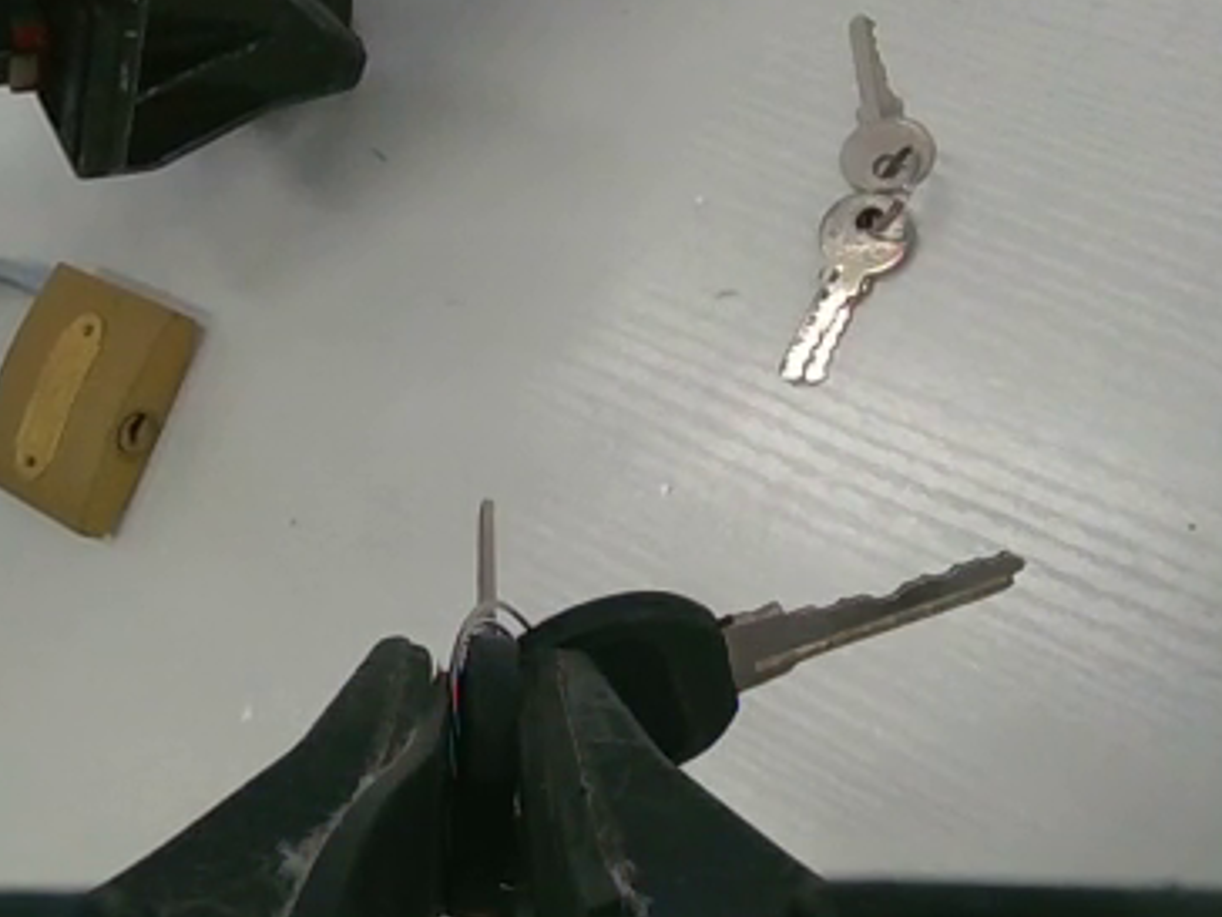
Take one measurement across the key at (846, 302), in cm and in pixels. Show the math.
True size ≈ 4.3 cm
Endpoints: (824, 381), (877, 194)
Size in the image = √((877 − 824)² + (381 − 194)²) = 194 px
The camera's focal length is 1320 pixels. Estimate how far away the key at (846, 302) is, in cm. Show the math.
Distance = focal length × true size / size in the image = 1320 × 4.3 / 194 = 29.3 cm
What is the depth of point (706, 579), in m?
0.29
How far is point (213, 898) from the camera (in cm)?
7.4
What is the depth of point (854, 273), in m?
0.29
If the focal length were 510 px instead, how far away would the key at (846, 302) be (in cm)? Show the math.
Distance = focal length × true size / size in the image = 510 × 4.3 / 194 = 11.3 cm
